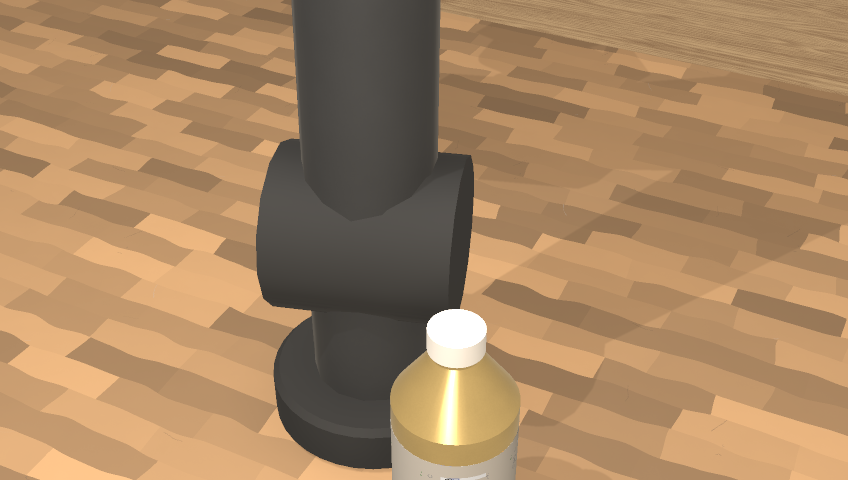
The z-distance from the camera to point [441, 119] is 102.1 cm.
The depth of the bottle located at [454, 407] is 54.6 cm.
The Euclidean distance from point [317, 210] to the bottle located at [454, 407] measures 13.5 cm.
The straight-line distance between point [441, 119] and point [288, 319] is 30.8 cm.
